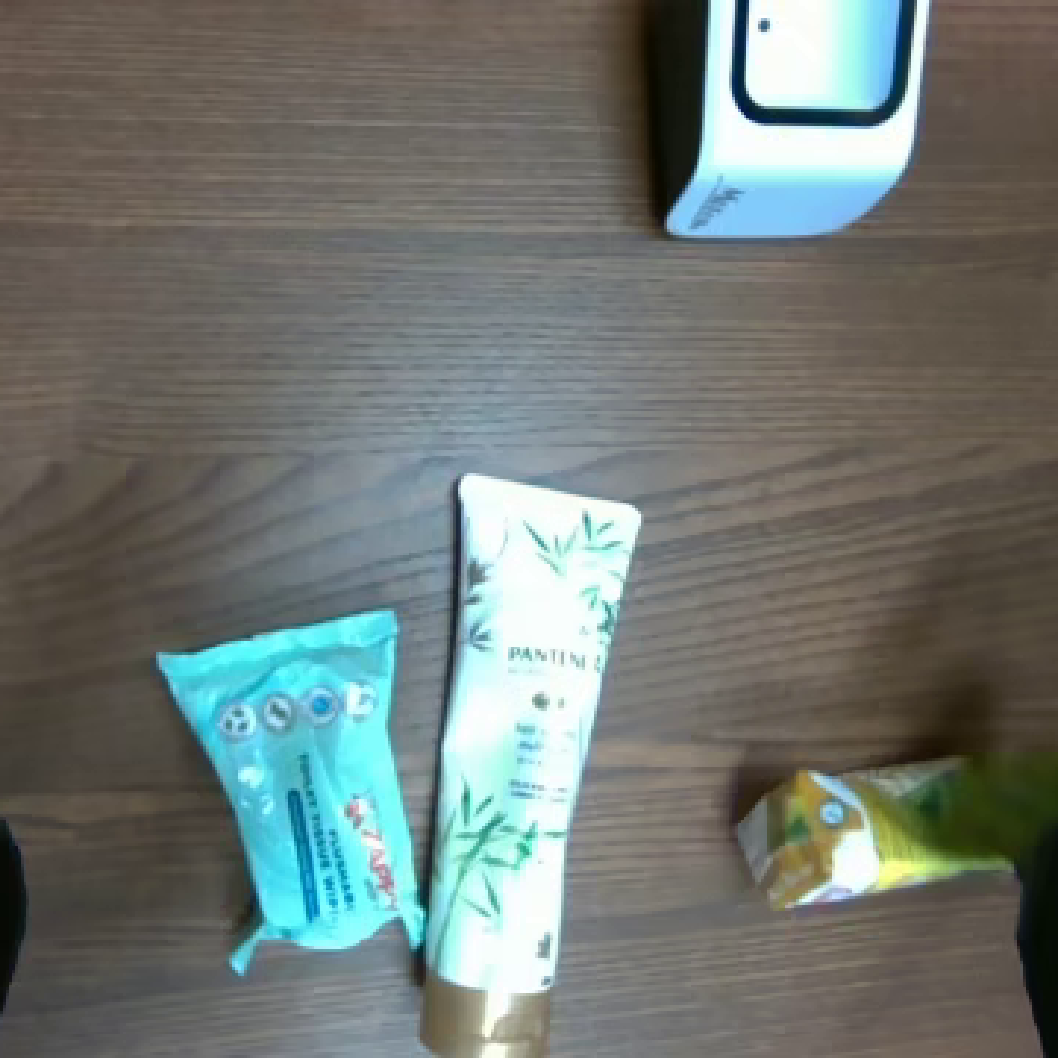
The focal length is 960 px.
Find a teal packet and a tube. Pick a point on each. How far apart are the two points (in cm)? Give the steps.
Teal packet: at (283, 692), depth ≈ 34.4 cm
Tube: at (545, 539), depth ≈ 37.4 cm
Gap in the image plane ≈ 11.0 cm
Depth gap = 37.4 - 34.4 = 3.0 cm
Total distance = √(gap in the image plane² + depth gap²) = √(11.0² + 3.0²) = 11.4 cm
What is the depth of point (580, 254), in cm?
40.3
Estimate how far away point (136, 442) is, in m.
0.363
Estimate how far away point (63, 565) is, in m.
0.355
